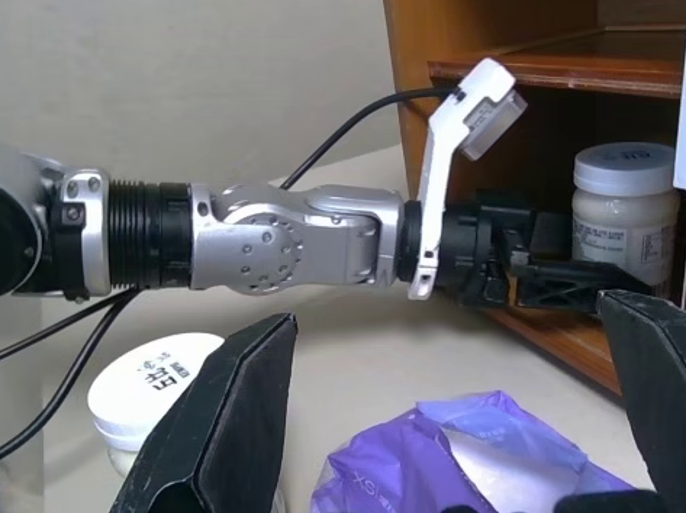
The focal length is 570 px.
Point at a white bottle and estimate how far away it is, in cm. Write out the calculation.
Position in the image: (625, 200)
Endpoints: (574, 214), (675, 219)
Size in the image = sqrt((675 - 574)^2 + (219 - 214)^2) = 101 px
Real size: about 4.7 cm
Distance from the camera = focal length * real size / size in the image = 570 * 4.7 / 101 = 26.5 cm
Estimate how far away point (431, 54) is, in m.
0.340
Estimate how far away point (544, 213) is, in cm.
30.0
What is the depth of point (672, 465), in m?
0.080
